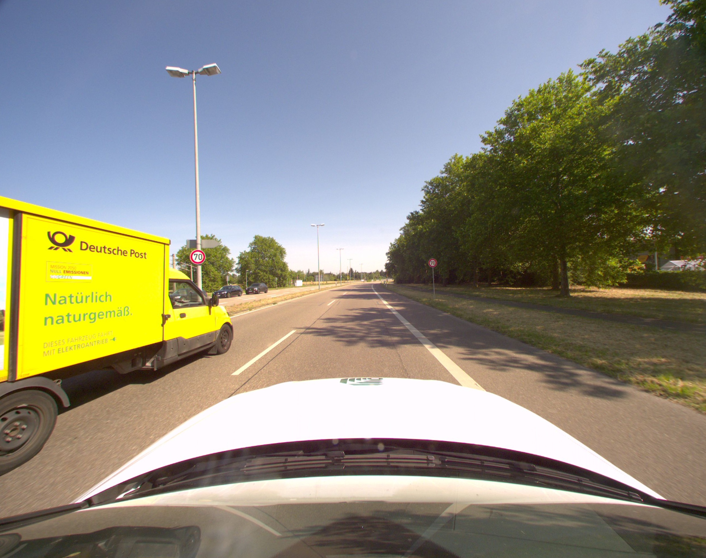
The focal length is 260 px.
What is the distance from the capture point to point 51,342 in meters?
2.45

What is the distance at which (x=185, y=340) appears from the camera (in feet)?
14.5

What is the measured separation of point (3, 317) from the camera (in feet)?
7.00

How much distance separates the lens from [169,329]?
4.04 metres

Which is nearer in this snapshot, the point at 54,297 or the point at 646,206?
the point at 54,297

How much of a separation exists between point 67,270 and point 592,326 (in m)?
11.0

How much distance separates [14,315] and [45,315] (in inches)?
8.9

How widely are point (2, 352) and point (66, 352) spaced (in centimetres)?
47

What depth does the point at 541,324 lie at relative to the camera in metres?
8.19

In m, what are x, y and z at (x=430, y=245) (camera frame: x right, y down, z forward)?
(8.53, -3.74, 31.01)

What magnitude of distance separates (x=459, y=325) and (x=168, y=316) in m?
7.82

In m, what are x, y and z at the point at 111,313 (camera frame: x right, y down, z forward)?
(-2.83, 0.41, 3.04)

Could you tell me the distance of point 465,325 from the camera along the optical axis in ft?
28.3

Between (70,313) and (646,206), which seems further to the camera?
(646,206)

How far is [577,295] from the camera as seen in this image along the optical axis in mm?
21698

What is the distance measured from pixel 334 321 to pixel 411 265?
42004 millimetres

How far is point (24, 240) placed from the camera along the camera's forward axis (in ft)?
7.45

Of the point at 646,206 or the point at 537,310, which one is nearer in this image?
the point at 537,310

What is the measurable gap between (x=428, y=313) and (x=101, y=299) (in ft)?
35.8

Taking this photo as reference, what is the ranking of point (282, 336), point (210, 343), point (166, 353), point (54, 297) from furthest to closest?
point (282, 336)
point (210, 343)
point (166, 353)
point (54, 297)

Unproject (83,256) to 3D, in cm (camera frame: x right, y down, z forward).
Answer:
(-287, -21, 276)

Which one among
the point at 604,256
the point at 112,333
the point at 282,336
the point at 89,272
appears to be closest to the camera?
the point at 89,272

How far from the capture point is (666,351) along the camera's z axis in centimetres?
495
